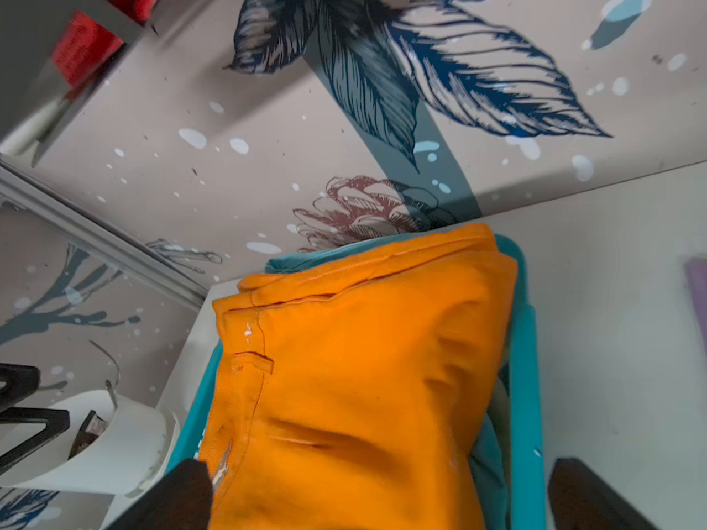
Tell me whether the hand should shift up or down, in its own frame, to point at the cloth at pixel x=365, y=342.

It's down in the gripper's frame.

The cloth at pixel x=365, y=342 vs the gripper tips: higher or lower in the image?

The cloth at pixel x=365, y=342 is higher in the image.

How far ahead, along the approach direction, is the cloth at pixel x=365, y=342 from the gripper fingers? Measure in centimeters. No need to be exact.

About 15 cm along the axis.

